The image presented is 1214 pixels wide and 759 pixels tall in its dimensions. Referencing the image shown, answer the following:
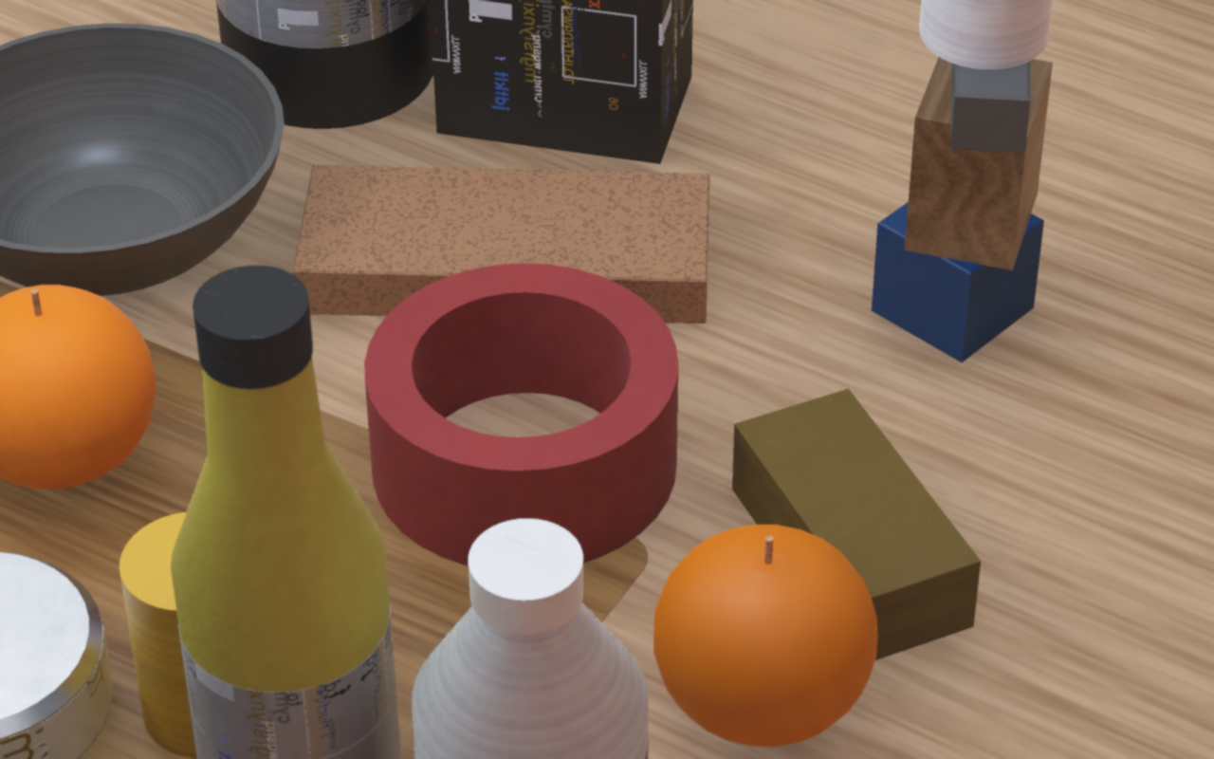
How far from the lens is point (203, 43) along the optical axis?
1171 mm

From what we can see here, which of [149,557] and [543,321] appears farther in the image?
[543,321]

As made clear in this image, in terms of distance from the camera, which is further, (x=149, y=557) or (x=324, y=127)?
(x=324, y=127)

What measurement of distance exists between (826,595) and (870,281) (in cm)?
23.7

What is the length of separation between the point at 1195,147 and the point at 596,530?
1.101ft

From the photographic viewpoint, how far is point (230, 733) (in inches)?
33.24

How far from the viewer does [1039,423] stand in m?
1.080

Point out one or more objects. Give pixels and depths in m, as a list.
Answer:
- block (860,513): 1.000 m

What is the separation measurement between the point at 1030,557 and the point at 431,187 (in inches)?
11.03

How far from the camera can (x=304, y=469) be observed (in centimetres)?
79.7

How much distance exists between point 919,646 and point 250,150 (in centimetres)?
34.1

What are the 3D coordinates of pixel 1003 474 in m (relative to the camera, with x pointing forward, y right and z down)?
(1.060, 0.141, 0.034)

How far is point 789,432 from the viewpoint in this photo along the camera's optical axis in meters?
1.031

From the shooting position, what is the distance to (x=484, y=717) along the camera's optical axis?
0.791 meters

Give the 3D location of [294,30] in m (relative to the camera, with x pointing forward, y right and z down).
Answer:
(1.183, -0.124, -0.138)

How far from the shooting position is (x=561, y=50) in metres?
1.169

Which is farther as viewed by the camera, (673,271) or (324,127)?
(324,127)

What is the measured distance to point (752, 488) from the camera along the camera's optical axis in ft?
3.395
